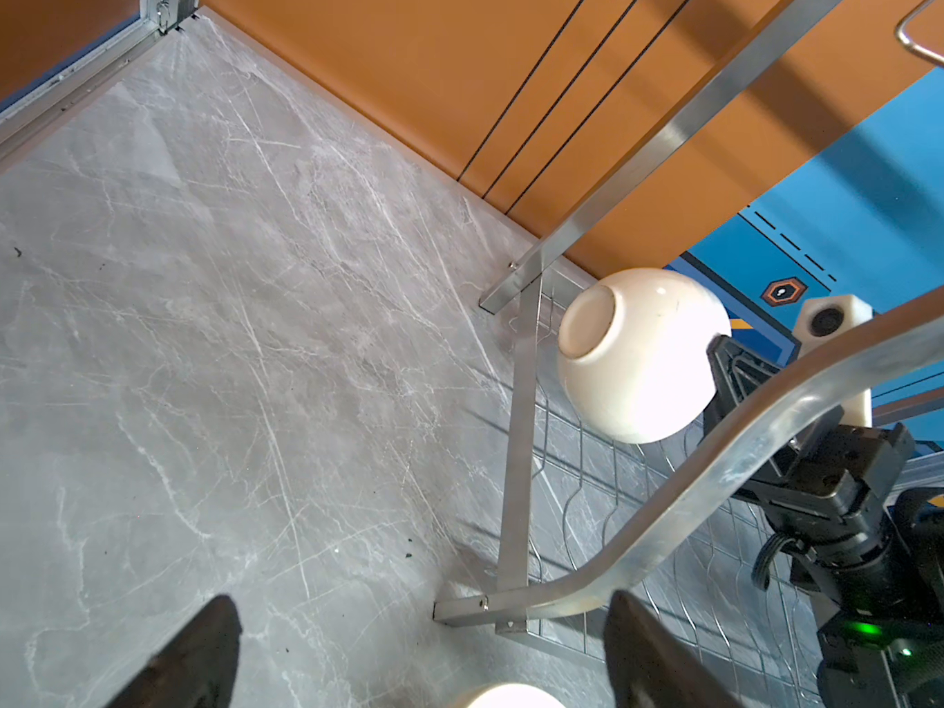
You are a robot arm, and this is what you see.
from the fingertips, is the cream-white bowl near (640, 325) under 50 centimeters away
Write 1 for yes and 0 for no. 1
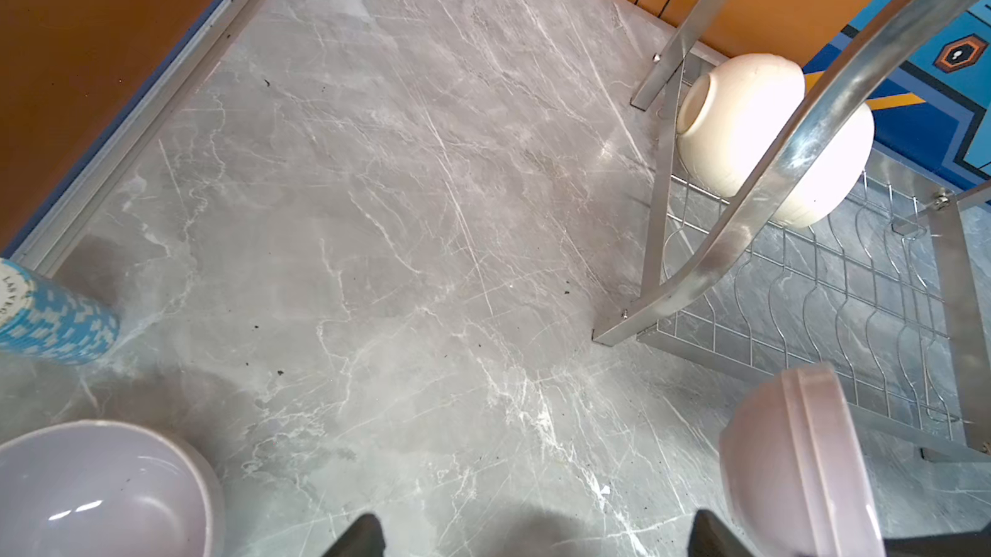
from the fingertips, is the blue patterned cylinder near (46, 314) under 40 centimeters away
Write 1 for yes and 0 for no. 1
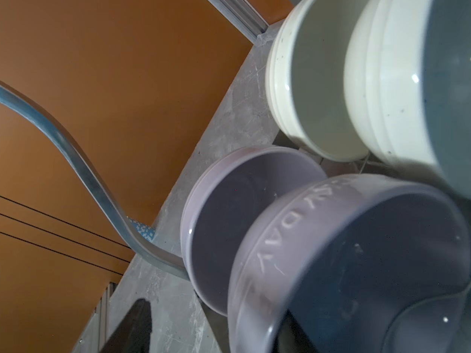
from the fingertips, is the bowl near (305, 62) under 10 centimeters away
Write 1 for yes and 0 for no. 0
